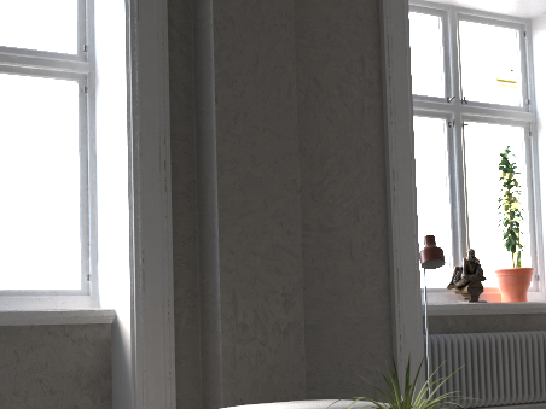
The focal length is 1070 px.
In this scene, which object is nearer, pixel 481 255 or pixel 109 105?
pixel 109 105

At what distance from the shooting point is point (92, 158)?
208 inches

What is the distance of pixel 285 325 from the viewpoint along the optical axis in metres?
5.12

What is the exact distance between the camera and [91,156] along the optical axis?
529 centimetres

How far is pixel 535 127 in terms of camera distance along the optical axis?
7.01 meters

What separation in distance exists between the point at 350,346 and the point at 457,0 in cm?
238

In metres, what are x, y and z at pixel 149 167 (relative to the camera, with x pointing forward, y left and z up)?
(5.02, 0.58, 0.18)

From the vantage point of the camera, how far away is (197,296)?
511cm

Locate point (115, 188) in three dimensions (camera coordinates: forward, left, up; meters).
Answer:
(5.09, 0.75, 0.07)

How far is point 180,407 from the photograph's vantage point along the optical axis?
16.4 ft

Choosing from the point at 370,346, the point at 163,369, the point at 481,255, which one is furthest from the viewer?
the point at 481,255

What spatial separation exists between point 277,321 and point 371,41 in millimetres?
1718

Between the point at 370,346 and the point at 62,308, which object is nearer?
the point at 62,308

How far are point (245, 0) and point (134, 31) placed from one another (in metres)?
0.57

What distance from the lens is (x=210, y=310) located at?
5.01m

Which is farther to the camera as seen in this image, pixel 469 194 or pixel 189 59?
pixel 469 194

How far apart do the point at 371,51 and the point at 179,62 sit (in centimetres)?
119

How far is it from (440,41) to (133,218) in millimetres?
2676

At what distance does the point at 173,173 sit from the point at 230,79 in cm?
52

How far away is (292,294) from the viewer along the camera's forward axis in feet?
16.9

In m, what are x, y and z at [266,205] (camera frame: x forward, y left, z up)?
(5.14, 0.03, -0.01)

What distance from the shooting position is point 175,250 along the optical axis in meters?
5.07

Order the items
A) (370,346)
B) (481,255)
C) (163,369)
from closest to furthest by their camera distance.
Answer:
(163,369), (370,346), (481,255)
